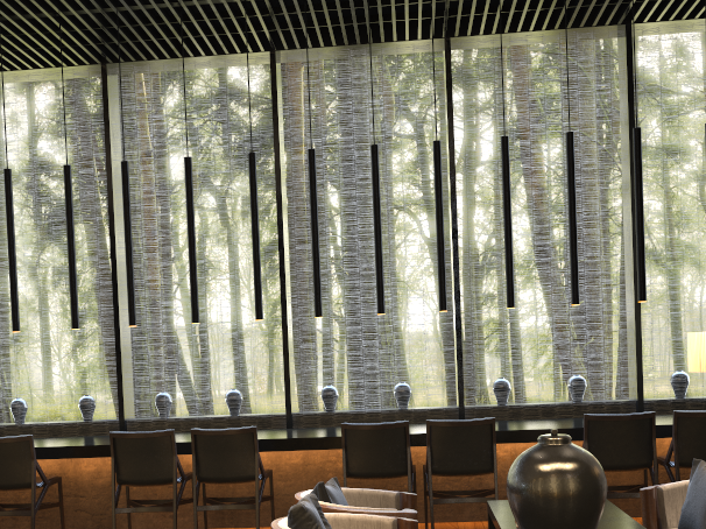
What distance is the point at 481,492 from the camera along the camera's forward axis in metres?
7.08

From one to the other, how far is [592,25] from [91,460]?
5440 mm

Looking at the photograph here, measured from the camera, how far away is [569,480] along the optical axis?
10.2 ft

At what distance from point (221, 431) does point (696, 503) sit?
3.29 meters

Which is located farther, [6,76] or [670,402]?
[6,76]

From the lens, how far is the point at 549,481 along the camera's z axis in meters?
3.10

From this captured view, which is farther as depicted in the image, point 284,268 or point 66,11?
point 284,268

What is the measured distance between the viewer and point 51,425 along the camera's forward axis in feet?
29.8

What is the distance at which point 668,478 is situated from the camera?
7.52 meters

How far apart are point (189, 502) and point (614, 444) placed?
3.01m

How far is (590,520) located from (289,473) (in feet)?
15.7

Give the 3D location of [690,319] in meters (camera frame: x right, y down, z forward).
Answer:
(2.84, 0.48, 8.85)

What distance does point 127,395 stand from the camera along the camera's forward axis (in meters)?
9.07

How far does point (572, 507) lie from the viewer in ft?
10.1

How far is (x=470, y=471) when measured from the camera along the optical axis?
6.90m

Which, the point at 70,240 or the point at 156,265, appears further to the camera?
the point at 156,265

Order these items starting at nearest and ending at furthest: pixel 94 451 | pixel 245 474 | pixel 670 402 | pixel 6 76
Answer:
pixel 245 474 → pixel 94 451 → pixel 670 402 → pixel 6 76

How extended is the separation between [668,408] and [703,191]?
14.0 meters

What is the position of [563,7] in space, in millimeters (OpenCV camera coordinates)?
(1642, -1991, 8515)

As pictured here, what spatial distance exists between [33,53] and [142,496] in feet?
13.0

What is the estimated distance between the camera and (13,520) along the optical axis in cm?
777

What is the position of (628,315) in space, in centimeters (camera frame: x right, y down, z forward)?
(238, 45, 907)

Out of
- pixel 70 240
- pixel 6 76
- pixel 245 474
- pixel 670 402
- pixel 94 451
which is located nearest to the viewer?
pixel 245 474
